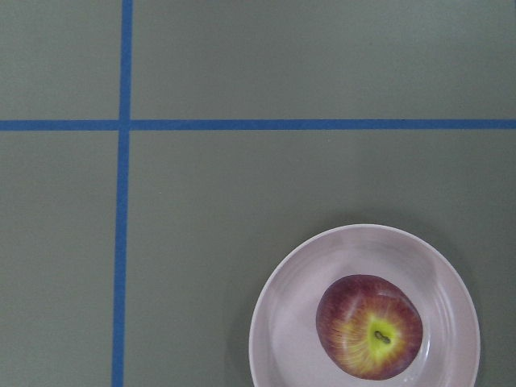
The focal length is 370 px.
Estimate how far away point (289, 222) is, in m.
0.357
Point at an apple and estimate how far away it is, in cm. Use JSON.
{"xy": [368, 322], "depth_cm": 28.0}
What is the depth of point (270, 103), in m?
0.368
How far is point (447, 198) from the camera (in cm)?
36.9
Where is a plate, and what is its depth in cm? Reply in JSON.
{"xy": [287, 355], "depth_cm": 34.0}
